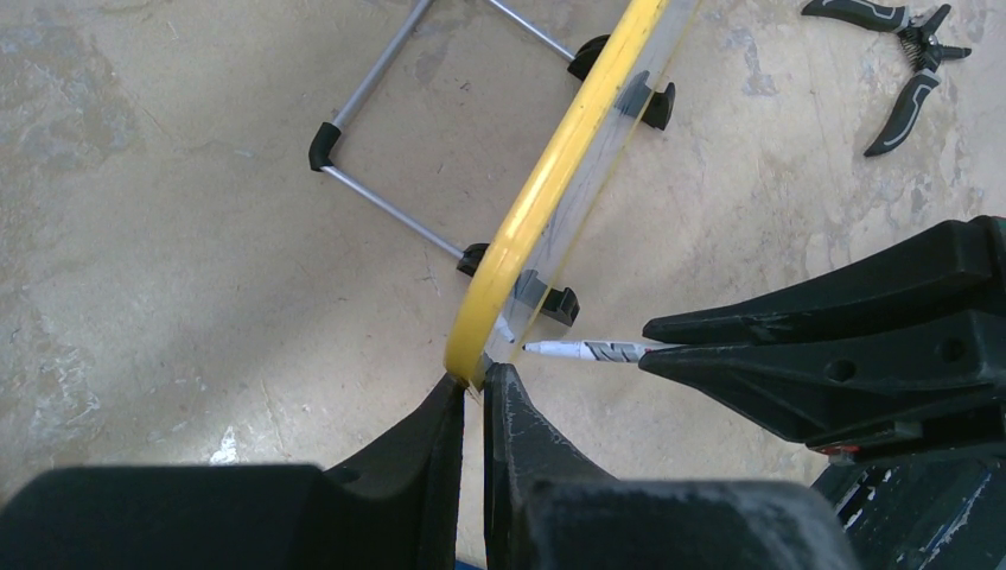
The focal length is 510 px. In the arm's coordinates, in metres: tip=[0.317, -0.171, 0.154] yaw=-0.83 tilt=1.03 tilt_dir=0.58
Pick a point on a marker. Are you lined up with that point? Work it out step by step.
Marker: pixel (605, 350)
Going straight down, the gripper lands at: (430, 373)
Gap right in the image ≈ 0.076 m
Gap up in the image ≈ 0.010 m
Image right, in the arm's axes = (cos(yaw), sin(yaw)) = (cos(-0.83), sin(-0.83)) = (0.675, -0.738)
Image up, in the arm's axes = (-sin(yaw), cos(yaw)) = (0.738, 0.675)
Move = gap right × image right + gap up × image up = 0.076 × (0.675, -0.738) + 0.010 × (0.738, 0.675) = (0.059, -0.049) m
New position = tip + move = (0.317, -0.171) + (0.059, -0.049) = (0.376, -0.220) m
Length of the move = √(0.059² + (-0.049)²) = 0.077 m
Lined up (within 0.02 m)? 0.077 ≥ 0.02, so no
